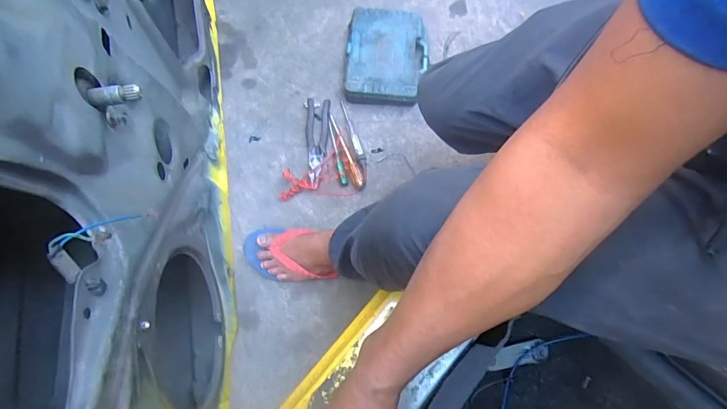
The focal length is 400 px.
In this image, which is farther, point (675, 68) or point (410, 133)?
point (410, 133)

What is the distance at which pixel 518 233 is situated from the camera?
0.826 ft

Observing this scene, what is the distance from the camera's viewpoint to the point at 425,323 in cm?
30.1

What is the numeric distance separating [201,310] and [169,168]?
0.210 m

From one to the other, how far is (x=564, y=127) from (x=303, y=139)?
2.388 ft

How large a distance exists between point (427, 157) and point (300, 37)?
43.5cm

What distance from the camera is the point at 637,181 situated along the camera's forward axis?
0.223 metres

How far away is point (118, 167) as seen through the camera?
308 mm

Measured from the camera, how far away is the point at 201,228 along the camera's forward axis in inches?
17.24

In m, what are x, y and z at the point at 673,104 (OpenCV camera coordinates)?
(0.145, -0.047, 0.186)

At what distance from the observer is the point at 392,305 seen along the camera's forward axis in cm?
51.2

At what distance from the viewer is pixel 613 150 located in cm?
21.4

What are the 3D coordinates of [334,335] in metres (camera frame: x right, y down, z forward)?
(-0.057, 0.263, 0.795)

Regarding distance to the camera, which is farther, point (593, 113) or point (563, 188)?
point (563, 188)

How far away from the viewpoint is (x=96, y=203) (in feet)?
0.887

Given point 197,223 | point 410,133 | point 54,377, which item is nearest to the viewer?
point 54,377

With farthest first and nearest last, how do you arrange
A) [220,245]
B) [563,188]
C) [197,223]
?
1. [220,245]
2. [197,223]
3. [563,188]

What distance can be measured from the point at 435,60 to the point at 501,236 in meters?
0.834

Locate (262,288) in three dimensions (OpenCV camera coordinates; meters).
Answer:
(-0.206, 0.172, 0.811)

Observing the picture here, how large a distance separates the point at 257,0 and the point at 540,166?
994 millimetres

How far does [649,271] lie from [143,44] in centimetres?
49.7

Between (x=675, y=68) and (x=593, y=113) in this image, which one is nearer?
(x=675, y=68)

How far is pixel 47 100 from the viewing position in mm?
233
